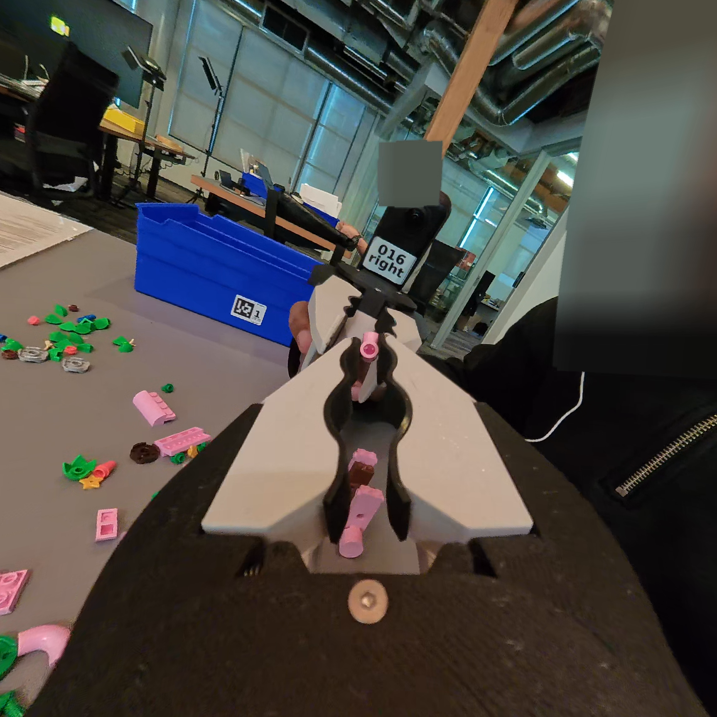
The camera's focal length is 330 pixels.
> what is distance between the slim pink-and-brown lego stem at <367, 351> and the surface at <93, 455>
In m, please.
The surface at <93, 455> lies at a distance from the slim pink-and-brown lego stem at <367, 351> of about 0.193 m.
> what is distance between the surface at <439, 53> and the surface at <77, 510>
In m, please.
The surface at <77, 510> lies at a distance from the surface at <439, 53> of about 4.428 m.
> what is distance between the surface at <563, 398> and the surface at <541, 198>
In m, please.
The surface at <541, 198> lies at a distance from the surface at <563, 398> of about 5.281 m.
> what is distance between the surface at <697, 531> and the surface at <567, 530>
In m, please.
The surface at <567, 530> lies at a distance from the surface at <697, 531> of about 0.208 m.
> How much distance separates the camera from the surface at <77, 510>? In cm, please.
The distance between the lens and the surface at <77, 510> is 17.9 cm.
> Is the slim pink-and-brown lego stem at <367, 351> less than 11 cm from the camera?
no
